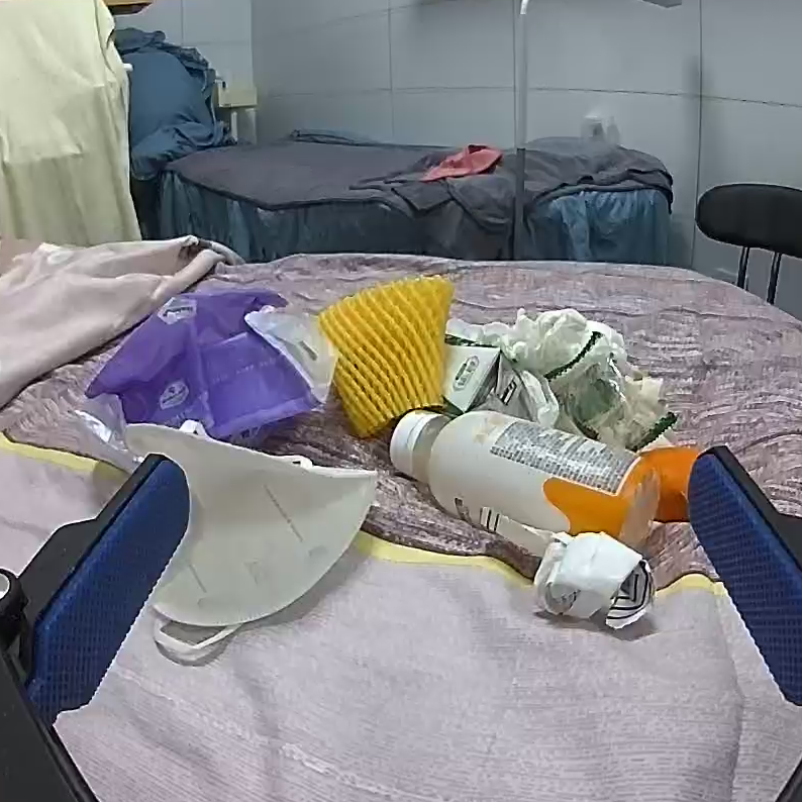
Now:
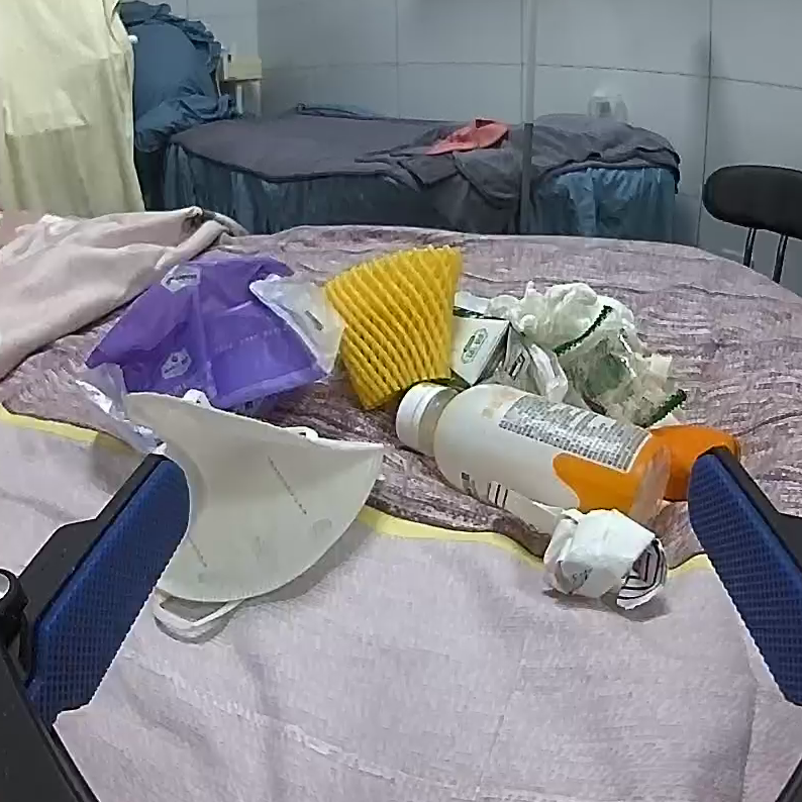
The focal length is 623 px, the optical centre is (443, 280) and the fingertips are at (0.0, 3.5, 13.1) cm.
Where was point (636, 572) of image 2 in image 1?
[625, 592]
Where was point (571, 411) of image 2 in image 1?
[561, 436]
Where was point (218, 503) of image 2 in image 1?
[216, 531]
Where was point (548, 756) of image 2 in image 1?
[539, 771]
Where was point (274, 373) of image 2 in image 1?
[270, 402]
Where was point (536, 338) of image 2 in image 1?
[528, 365]
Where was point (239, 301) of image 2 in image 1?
[235, 332]
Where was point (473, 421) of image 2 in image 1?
[465, 447]
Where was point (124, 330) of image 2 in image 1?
[123, 361]
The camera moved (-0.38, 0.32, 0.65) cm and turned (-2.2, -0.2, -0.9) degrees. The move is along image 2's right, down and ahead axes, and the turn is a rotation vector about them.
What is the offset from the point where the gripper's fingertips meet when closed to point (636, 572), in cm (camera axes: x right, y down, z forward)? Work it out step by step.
Match in image 1: (625, 592)
Lens distortion: large, but it has little effect on this depth
Corrected for the turn = (625, 592) rotated by (2.2, 0.2, 0.9) degrees = (619, 566)
Parallax in x = 619 - 636 = -17 px
Pixels from centre = 619 - 443 = 176 px
Depth = (focal length × move right - pixels from centre × move ahead) / parallax = (623 × (-0.38) - 176 × 0.65) / (-17) = (-236.74 - 114.4) / (-17) = -351.14 / (-17) = 20.7 cm
Right of the camera ≈ 7.2 cm
Down from the camera ≈ 11.0 cm
Offset = (right, down, depth) - fingertips = (7.2, 11.0, 20.7) - (0.0, 3.5, 13.1) = (7.2, 7.5, 7.6) cm
Would closing now pinch that exact spot? no
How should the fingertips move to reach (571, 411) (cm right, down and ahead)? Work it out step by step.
Match in image 1: (561, 436)
Lens distortion: small
Corrected for the turn = (561, 436) rotated by (2.2, 0.2, 0.9) degrees = (560, 413)
Parallax in x = 560 - 571 = -11 px
Pixels from centre = 560 - 443 = 117 px
Depth = (focal length × move right - pixels from centre × move ahead) / parallax = (623 × (-0.38) - 117 × 0.65) / (-11) = (-236.74 - 76.05) / (-11) = -312.79 / (-11) = 28.4 cm
Right of the camera ≈ 6.0 cm
Down from the camera ≈ 6.2 cm
Offset = (right, down, depth) - fingertips = (6.0, 6.2, 28.4) - (0.0, 3.5, 13.1) = (6.0, 2.7, 15.3) cm
Would closing now pinch that exact spot? no
